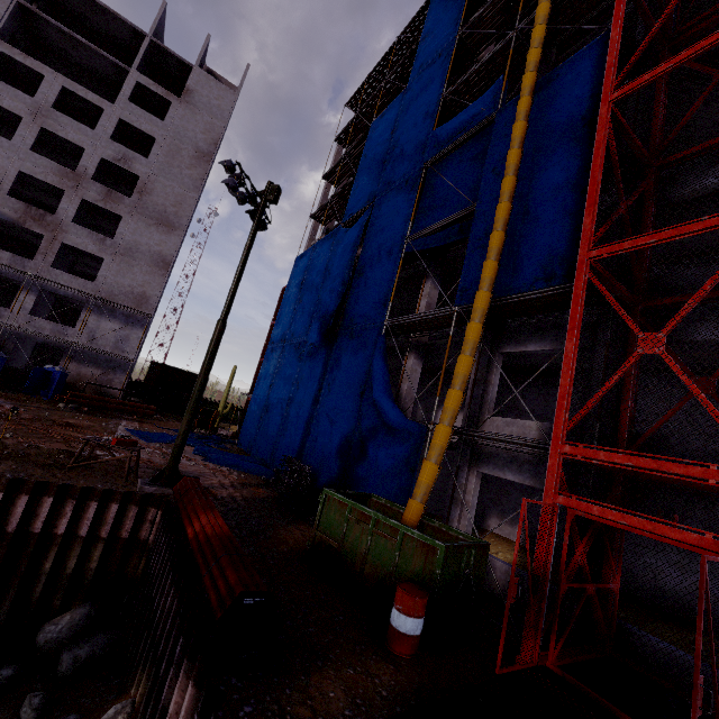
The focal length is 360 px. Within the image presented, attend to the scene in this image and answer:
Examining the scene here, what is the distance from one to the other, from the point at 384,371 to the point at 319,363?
652 cm

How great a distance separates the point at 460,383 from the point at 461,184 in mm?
9489

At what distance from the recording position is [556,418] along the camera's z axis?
22.6 ft

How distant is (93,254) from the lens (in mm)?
29500

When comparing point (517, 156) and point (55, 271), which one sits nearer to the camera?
point (517, 156)

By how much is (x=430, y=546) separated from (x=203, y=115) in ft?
137

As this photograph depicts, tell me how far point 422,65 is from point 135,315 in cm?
2827

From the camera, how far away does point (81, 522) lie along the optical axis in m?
9.75

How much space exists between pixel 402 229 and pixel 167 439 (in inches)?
669

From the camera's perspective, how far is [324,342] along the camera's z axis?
19.2 metres

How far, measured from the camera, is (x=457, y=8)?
1938 centimetres

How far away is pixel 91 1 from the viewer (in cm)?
3041

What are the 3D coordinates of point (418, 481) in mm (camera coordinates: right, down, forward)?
(1459, 3014, 8891)

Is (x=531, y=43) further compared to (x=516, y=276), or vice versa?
(x=531, y=43)

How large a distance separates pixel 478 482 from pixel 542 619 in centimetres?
558

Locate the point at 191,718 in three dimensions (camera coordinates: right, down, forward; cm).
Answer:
(-210, 448, 449)

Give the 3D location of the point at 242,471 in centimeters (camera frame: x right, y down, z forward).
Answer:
(-576, 549, 1764)

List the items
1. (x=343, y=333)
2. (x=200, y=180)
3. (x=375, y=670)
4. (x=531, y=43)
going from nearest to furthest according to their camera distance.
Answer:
(x=375, y=670) → (x=531, y=43) → (x=343, y=333) → (x=200, y=180)

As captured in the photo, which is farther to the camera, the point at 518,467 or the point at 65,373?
the point at 65,373

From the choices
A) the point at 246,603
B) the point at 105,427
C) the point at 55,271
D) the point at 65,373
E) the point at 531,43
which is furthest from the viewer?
the point at 55,271

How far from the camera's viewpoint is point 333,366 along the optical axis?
18016 millimetres

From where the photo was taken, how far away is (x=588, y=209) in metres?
7.75

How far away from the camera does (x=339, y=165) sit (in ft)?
98.6
